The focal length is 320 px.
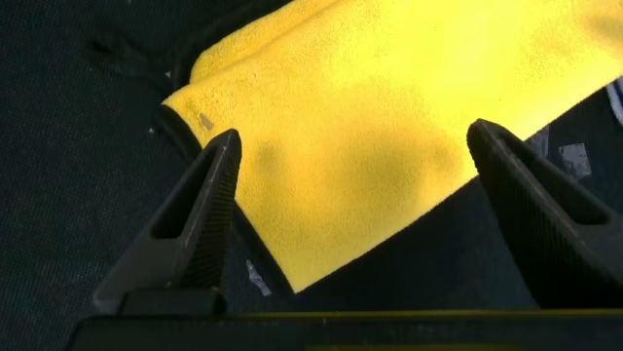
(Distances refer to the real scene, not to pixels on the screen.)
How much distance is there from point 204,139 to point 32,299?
12.1 cm

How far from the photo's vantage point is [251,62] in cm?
16.8

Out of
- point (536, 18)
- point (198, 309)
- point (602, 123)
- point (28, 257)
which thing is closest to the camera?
point (198, 309)

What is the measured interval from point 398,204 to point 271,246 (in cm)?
7.5

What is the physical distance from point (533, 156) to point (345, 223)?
0.310 ft

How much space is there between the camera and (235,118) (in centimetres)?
16.4

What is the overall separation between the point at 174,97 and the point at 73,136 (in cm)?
5.7

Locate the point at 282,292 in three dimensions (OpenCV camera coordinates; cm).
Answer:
(-1.3, 6.8, 18.0)

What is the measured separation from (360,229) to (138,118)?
135 mm

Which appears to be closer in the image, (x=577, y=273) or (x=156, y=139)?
(x=577, y=273)

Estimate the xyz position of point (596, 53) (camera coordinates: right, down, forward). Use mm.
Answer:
(179, -75, 192)

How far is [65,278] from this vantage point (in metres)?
0.163

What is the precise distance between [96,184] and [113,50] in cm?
7.2

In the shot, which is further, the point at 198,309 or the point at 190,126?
the point at 190,126

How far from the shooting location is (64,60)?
161mm

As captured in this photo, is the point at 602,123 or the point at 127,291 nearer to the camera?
the point at 127,291

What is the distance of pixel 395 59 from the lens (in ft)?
0.601

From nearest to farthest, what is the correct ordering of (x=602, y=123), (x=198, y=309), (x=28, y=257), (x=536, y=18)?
(x=198, y=309), (x=28, y=257), (x=536, y=18), (x=602, y=123)

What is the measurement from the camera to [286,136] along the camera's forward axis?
0.171 m

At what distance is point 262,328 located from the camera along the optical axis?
2.18 inches

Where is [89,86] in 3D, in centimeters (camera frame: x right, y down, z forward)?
(-11.4, -4.6, 16.4)

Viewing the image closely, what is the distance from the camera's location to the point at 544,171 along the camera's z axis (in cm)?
9.7

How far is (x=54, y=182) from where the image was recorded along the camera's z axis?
0.161 m
